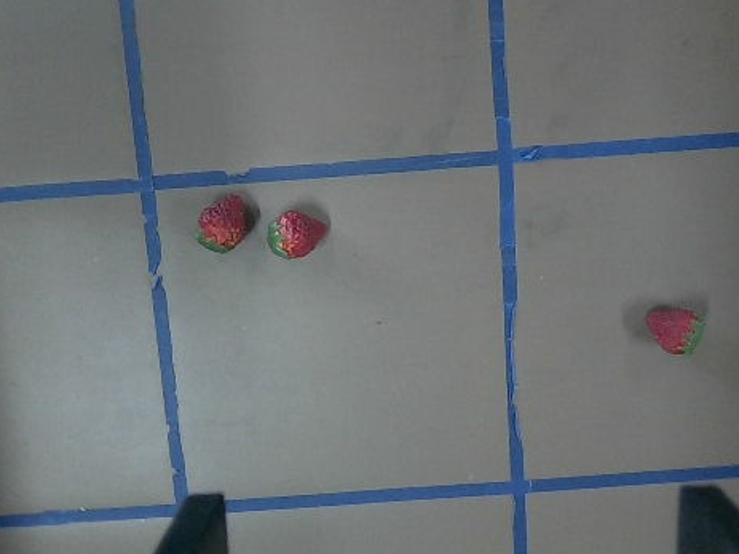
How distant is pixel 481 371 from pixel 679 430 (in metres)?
0.15

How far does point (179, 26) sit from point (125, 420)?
0.909 feet

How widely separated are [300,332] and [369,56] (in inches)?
7.67

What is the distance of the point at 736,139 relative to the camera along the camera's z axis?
489mm

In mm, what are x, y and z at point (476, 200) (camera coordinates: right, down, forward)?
(73, -52, 502)

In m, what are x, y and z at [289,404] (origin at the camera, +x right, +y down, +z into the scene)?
(-0.056, 0.090, 0.533)

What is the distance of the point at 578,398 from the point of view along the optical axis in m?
0.53

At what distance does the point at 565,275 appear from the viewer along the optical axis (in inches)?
20.09

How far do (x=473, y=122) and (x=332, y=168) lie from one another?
10.0 cm

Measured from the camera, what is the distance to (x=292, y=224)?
0.48 m

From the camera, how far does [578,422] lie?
0.53m

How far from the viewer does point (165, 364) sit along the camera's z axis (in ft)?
1.74

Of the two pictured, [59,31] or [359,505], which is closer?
[59,31]

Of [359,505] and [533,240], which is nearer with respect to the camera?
[533,240]

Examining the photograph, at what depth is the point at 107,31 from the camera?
48.7 cm

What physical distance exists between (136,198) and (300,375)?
0.547 feet

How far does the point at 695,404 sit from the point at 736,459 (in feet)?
0.17

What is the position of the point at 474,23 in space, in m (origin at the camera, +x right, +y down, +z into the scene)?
(0.069, -0.167, 0.479)

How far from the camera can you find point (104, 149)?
50.2 centimetres

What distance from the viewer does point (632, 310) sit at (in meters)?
0.51

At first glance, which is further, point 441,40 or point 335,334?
point 335,334
